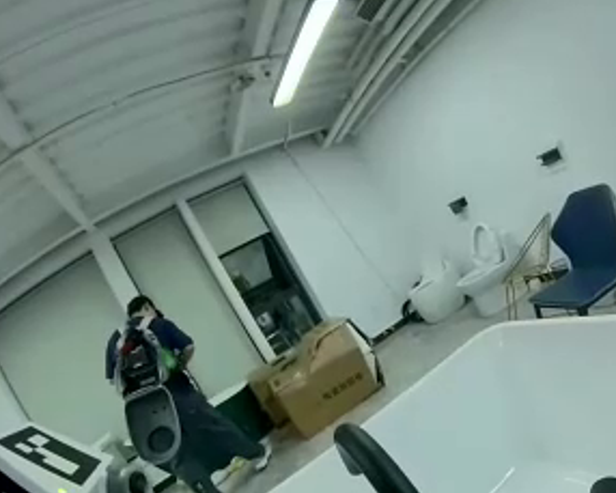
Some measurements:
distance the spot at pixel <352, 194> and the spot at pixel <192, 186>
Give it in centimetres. Somewhere around 188.5 cm.
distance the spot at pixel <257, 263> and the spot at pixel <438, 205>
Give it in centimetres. Somewhere around 215.2 cm.
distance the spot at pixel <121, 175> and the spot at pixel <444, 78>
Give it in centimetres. Somewhere around 316.9 cm.
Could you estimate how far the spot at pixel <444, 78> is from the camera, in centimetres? I'd estimate 293.7 cm.
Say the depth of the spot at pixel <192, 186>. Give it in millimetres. 3820 mm or so.
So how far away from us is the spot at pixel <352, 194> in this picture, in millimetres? It's roughly 4232 mm from the lens.
